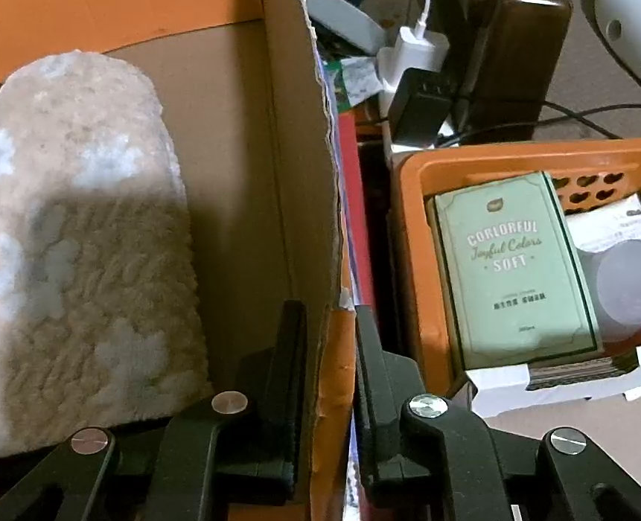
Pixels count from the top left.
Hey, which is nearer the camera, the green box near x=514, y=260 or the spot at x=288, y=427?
Closer: the spot at x=288, y=427
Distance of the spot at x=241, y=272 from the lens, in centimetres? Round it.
The camera is 19cm from the spot at x=241, y=272.
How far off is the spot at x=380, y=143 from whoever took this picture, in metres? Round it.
Approximately 0.45m.
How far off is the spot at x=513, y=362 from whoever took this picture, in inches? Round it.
The camera is 9in from the spot at x=513, y=362.
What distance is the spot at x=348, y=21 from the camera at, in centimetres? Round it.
Estimated at 49cm.
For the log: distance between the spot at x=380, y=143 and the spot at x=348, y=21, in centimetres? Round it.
Roughly 17cm in a straight line.
